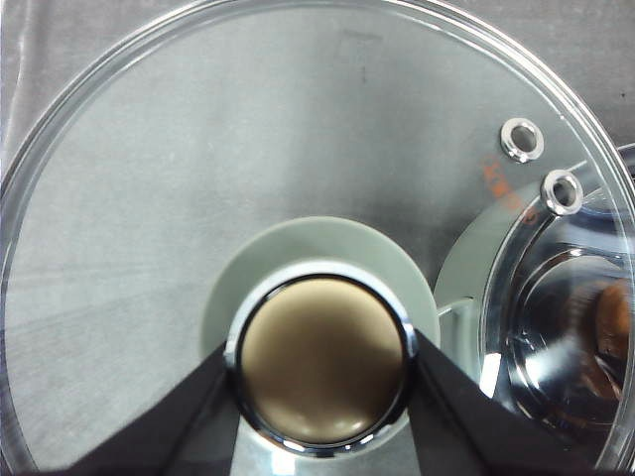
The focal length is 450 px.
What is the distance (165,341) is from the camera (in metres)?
0.394

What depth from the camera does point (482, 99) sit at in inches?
16.49

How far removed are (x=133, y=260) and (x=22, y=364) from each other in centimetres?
13.0

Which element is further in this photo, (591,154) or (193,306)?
(193,306)

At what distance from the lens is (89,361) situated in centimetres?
39.3

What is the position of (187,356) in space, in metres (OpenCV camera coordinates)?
(-0.124, 0.103, 0.391)

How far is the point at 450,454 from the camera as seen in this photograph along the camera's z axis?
0.080 m

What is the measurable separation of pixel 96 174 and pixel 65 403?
204 mm

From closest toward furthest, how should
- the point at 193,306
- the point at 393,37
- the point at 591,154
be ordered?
the point at 591,154 < the point at 193,306 < the point at 393,37

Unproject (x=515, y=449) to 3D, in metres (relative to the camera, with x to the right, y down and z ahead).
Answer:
(0.030, 0.034, 0.072)

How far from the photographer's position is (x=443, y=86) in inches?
16.67

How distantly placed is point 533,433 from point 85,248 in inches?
16.50

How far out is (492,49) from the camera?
0.155m

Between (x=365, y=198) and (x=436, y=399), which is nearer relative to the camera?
(x=436, y=399)

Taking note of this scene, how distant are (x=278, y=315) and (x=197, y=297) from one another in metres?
0.317

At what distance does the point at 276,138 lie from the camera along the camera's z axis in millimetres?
421

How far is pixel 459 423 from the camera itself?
0.080 metres

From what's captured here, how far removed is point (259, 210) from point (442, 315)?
199mm

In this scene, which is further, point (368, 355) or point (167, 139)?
point (167, 139)

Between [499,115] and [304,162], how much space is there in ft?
0.606

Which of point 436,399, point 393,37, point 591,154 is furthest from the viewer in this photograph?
point 393,37

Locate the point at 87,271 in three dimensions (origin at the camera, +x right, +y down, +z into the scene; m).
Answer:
(-0.217, 0.030, 0.406)

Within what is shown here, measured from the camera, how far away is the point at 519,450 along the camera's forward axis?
72 millimetres
